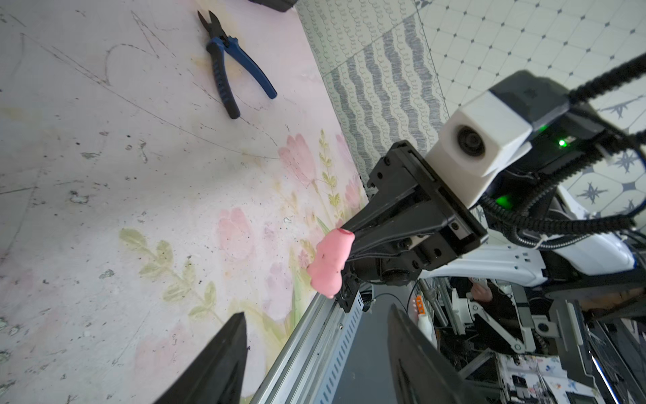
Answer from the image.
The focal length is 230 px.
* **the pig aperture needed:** 2.2 cm
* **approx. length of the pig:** 4.4 cm
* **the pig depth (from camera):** 15.1 cm
